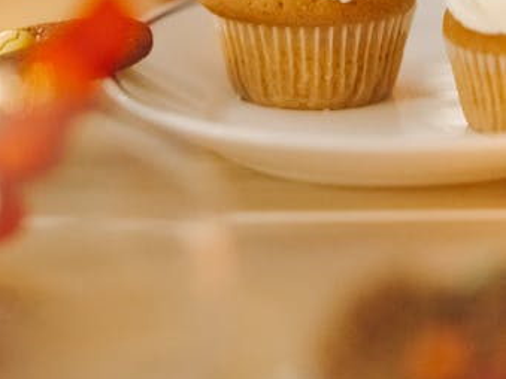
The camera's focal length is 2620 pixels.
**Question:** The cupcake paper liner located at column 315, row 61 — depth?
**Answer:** It's roughly 79.5cm from the lens.

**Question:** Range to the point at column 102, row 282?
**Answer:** It's 62.8cm away.

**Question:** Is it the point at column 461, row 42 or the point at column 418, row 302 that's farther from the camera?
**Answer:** Probably the point at column 461, row 42.

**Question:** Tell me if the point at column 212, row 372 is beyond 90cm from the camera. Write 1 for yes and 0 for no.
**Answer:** 0

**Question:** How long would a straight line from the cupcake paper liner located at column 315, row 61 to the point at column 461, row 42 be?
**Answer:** Looks like 4.6cm.

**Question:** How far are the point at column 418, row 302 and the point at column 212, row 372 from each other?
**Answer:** I get 5.1cm.

